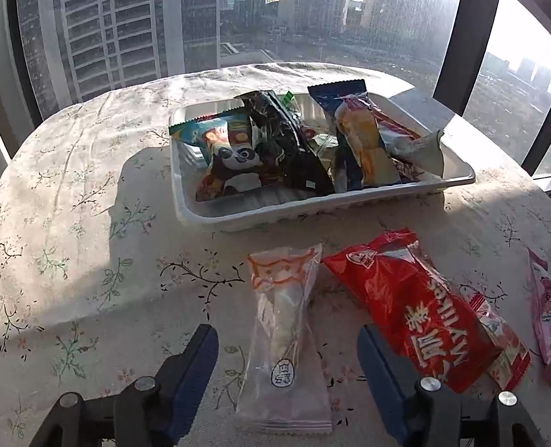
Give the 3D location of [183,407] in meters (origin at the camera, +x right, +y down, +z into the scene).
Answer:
(-0.028, 0.054, 0.068)

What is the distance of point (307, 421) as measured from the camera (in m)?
0.097

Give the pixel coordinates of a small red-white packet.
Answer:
(503, 342)

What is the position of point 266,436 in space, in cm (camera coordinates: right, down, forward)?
(-0.4, 8.8, 9.3)

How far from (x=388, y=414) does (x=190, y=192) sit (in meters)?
0.155

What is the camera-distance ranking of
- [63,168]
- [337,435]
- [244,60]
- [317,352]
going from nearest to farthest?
1. [337,435]
2. [317,352]
3. [63,168]
4. [244,60]

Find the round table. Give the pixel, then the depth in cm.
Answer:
(55, 259), 15.0 cm

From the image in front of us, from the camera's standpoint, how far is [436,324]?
9.9cm

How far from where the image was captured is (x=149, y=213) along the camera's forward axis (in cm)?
17.9

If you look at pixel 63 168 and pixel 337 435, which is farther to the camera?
pixel 63 168

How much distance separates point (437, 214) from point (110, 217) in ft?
0.791

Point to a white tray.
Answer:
[212,214]

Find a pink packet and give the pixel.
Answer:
(546,314)

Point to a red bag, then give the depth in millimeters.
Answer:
(420, 314), 106 millimeters

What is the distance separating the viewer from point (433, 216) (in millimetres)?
190

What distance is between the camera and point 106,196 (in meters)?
0.193

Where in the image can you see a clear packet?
(286,342)

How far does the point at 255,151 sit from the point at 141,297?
0.385 feet

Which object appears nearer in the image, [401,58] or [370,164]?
[370,164]

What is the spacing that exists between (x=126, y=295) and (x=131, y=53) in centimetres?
49.8

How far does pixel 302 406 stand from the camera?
10.2 cm

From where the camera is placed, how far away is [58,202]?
0.623 feet

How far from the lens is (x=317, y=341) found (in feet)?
0.411
